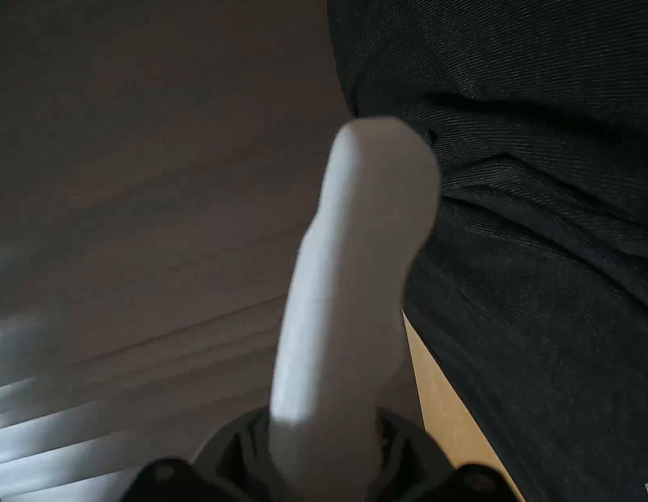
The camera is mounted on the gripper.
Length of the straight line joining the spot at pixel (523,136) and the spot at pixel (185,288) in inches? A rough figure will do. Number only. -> 46
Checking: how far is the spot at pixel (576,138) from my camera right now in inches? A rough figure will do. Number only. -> 5
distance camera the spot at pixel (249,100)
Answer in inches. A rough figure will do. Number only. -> 41
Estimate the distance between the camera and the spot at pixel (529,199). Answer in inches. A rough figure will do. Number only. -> 7
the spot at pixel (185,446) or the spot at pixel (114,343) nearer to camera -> spot at pixel (114,343)
